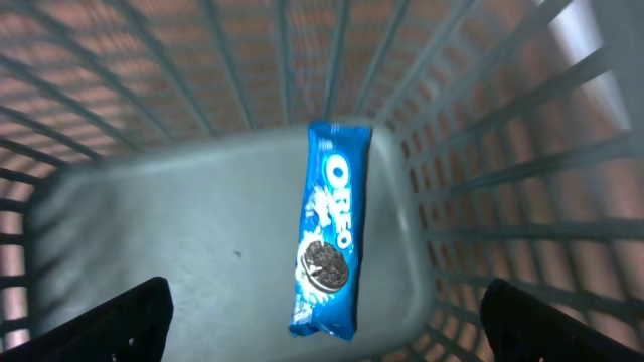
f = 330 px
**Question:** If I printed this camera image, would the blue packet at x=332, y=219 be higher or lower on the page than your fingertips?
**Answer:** Higher

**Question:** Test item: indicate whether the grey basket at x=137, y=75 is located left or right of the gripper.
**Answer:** Left

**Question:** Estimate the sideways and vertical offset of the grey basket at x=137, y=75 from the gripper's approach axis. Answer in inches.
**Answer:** 4.7 inches to the left and 1.6 inches up

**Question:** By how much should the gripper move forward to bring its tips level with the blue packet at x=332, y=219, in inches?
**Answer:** 7.9 inches

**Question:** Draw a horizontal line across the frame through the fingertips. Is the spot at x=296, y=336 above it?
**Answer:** No

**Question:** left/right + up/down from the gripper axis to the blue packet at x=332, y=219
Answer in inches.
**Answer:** 0.3 inches to the right and 4.0 inches down

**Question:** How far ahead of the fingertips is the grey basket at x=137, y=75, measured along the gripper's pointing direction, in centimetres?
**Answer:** 14.5 centimetres

